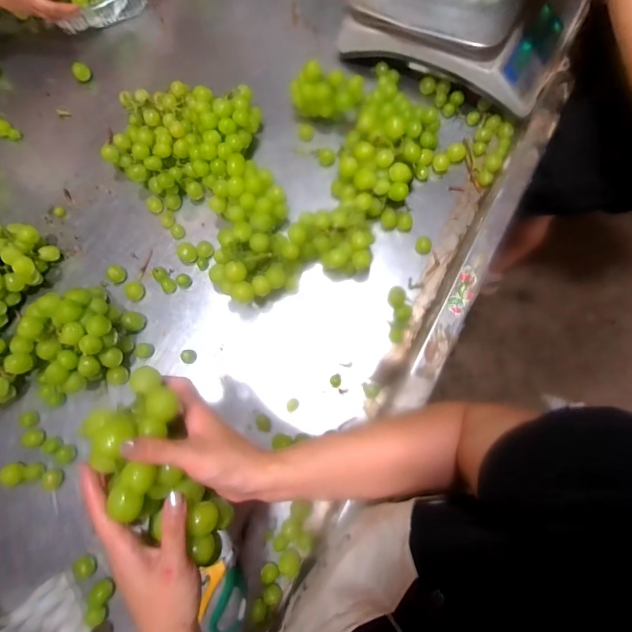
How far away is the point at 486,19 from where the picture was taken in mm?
561

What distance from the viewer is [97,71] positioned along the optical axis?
0.708 meters

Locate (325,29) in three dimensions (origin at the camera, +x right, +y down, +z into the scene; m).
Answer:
(0.018, -0.533, 0.721)

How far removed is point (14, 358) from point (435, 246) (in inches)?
24.92

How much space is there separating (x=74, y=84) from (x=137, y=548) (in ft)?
2.562

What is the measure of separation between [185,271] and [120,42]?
0.488 meters

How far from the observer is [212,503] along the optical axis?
0.340 metres

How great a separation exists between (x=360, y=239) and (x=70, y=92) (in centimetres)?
60.7

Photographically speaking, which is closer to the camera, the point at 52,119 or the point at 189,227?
the point at 189,227

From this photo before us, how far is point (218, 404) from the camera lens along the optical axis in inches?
21.65

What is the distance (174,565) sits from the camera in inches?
11.57

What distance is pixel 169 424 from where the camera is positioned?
1.066 feet

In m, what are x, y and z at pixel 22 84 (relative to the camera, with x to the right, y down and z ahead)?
(-0.537, -0.423, 0.705)

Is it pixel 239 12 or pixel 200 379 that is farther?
pixel 239 12

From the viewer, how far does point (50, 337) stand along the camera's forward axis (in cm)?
51.9

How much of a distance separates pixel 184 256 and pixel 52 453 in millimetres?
336

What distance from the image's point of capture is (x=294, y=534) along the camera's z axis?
51.0 centimetres

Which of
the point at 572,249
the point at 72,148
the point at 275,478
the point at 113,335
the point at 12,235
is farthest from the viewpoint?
the point at 572,249

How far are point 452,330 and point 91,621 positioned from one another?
0.579 meters

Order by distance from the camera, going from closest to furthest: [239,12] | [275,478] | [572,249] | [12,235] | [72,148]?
1. [275,478]
2. [12,235]
3. [72,148]
4. [239,12]
5. [572,249]

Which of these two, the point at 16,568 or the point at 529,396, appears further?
the point at 529,396

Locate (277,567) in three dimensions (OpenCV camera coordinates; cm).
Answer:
(-4.9, 32.2, 50.3)

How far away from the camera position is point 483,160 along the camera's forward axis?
632 mm
